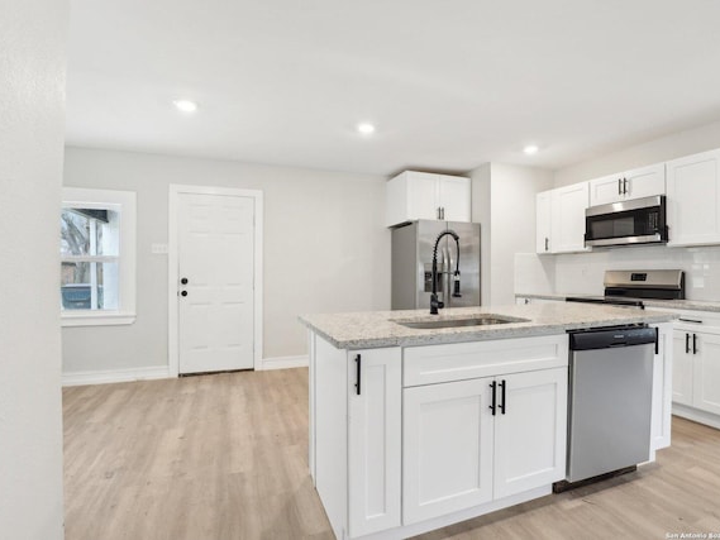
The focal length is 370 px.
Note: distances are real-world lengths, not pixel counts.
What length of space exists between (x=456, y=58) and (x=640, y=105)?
5.61ft

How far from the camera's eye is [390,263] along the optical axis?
494 cm

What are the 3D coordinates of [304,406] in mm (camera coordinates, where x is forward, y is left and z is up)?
(3188, 478, -1180)

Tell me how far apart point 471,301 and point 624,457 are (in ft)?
8.07

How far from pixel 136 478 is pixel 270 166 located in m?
3.40

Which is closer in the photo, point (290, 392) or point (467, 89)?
point (467, 89)

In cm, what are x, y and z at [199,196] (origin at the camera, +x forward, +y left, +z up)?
(421, 182, 83)

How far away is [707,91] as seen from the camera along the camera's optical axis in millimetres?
2587

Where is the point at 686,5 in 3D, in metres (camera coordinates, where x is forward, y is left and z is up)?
(1.77, -1.61, 1.31)

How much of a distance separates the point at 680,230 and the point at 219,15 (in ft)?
12.4

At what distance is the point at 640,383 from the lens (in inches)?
77.8

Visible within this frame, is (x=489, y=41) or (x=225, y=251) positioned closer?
(x=489, y=41)

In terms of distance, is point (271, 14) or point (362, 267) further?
point (362, 267)

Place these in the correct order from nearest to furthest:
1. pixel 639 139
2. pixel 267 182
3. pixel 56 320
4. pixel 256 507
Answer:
pixel 56 320
pixel 256 507
pixel 639 139
pixel 267 182

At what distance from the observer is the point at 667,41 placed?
2.03 metres

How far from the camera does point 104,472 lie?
2160mm

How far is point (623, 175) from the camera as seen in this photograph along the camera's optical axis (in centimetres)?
350

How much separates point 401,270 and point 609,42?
2.97 meters

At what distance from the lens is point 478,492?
1.64m

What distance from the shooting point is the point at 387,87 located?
260 centimetres

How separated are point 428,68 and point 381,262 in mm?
2816

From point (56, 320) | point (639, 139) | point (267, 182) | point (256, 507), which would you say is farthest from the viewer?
point (267, 182)

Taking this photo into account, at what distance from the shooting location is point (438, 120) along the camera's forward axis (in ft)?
10.4
